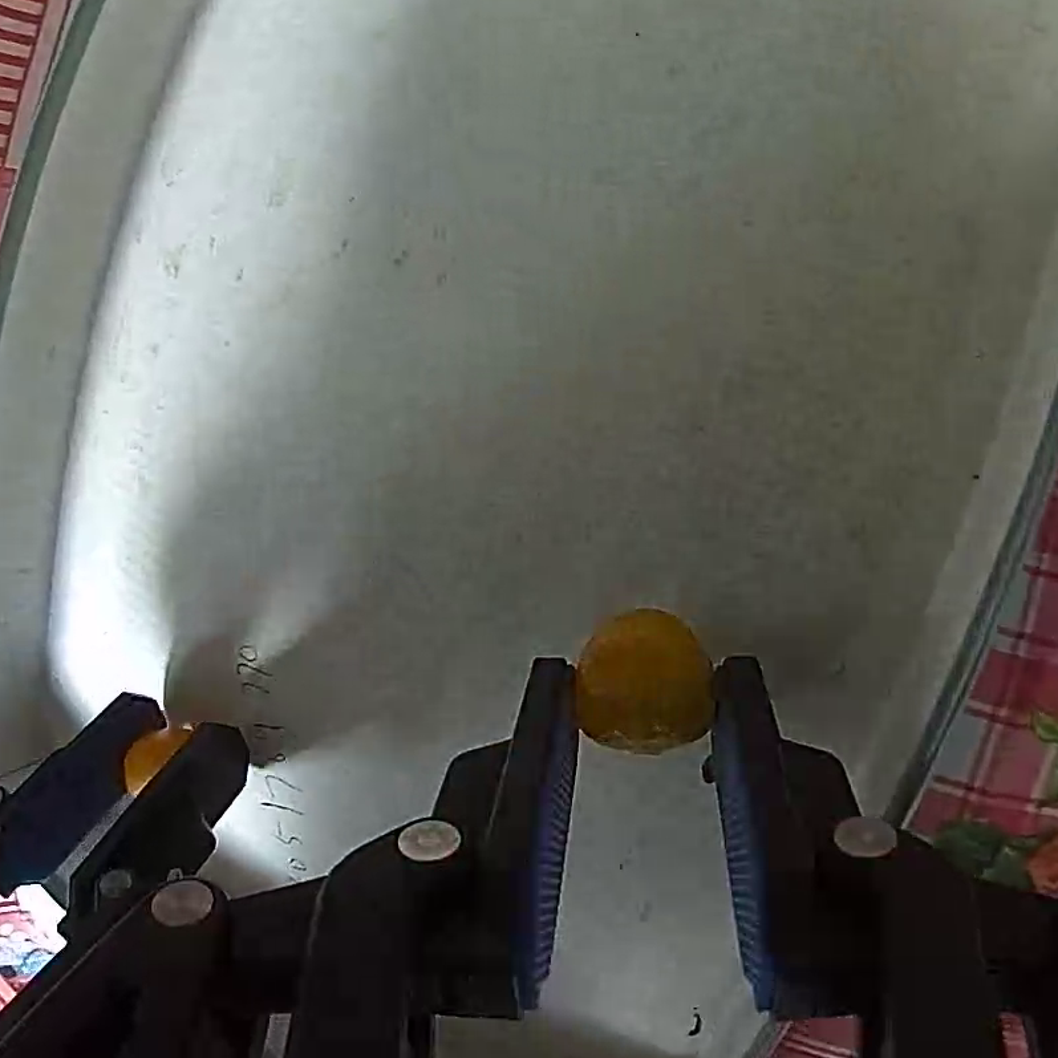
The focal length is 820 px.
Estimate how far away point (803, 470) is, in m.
0.126
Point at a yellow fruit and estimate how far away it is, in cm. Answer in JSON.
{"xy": [645, 697], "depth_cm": 11.3}
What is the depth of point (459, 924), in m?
0.069
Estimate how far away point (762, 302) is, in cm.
12.7
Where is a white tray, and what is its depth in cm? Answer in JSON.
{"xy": [572, 175], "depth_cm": 13.5}
